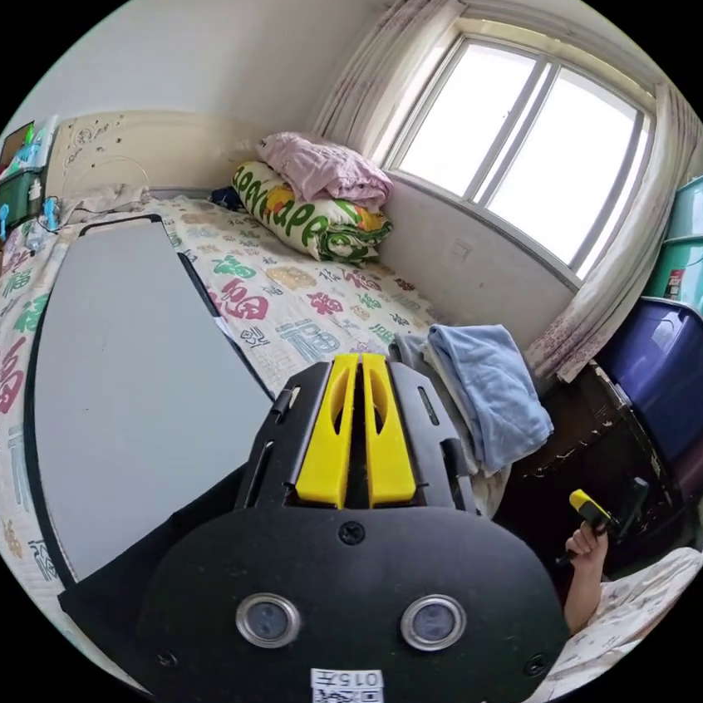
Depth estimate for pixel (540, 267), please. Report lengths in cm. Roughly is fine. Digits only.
80
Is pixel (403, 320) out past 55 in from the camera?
no
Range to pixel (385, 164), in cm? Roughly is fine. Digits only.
128
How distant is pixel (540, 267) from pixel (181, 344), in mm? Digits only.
1308
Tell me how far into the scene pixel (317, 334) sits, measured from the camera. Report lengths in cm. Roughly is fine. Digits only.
61
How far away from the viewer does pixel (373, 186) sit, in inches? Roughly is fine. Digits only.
39
